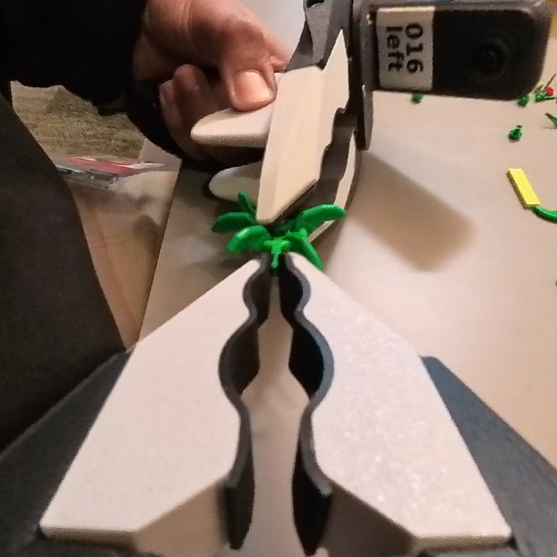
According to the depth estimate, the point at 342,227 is 0.261 meters from the camera.
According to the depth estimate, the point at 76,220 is 0.248 meters from the camera.
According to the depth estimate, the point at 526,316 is 0.229 meters from the camera.
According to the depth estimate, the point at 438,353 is 0.212 meters from the camera.
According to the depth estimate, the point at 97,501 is 0.066 meters from the camera.
